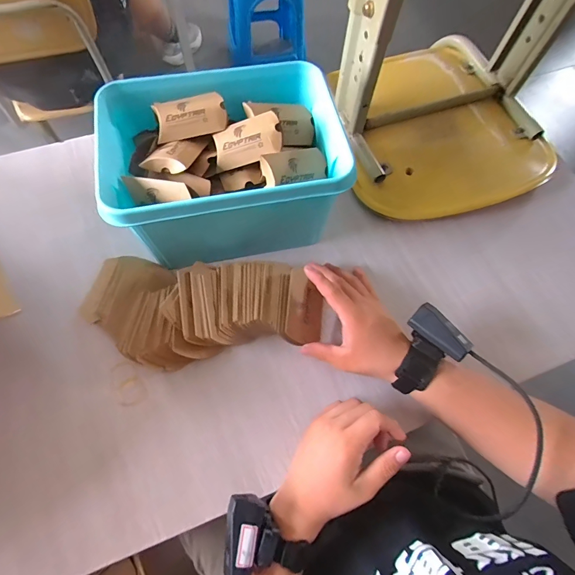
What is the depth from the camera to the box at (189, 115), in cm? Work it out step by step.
Edges: (158, 123), (226, 110)
Physical size parallel to the image plane ≈ 8.3 cm
Apparent size = √((226 − 158)² + (123 − 110)²) = 69 px
Focal length ≈ 350 px
Depth = focal length × physical size / apparent size = 350 × 8.3 / 69 = 42.1 cm
